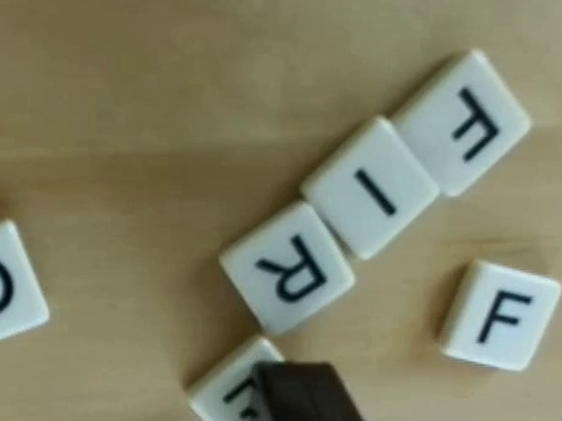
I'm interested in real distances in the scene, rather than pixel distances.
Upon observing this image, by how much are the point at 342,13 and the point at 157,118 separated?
0.035 metres

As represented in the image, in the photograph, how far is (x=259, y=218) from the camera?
0.165 meters

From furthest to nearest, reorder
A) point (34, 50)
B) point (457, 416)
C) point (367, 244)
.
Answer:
point (457, 416) > point (367, 244) > point (34, 50)

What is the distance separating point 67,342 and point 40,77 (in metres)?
0.046

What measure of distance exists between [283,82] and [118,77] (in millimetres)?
28

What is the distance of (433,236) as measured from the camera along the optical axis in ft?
0.579

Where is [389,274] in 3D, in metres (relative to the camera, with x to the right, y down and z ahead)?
(0.019, 0.012, 0.176)

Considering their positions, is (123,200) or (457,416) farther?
(457,416)

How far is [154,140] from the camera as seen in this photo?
0.508ft

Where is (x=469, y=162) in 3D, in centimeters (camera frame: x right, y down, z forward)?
(3.2, -0.8, 16.9)

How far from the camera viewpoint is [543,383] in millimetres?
194

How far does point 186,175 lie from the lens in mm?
158

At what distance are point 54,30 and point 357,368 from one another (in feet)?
0.277

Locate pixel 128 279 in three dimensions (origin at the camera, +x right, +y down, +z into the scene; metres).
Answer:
(-0.027, 0.012, 0.160)

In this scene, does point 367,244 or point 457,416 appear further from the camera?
point 457,416

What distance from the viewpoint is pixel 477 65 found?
0.166 m

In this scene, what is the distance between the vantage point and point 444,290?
7.11 inches

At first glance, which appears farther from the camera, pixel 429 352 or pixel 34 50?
pixel 429 352

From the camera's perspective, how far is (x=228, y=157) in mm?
160

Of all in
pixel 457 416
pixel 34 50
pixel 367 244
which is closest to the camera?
pixel 34 50

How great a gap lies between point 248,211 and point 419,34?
0.041 meters

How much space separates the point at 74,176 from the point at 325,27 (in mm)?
48

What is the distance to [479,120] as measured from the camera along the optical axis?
0.168 metres
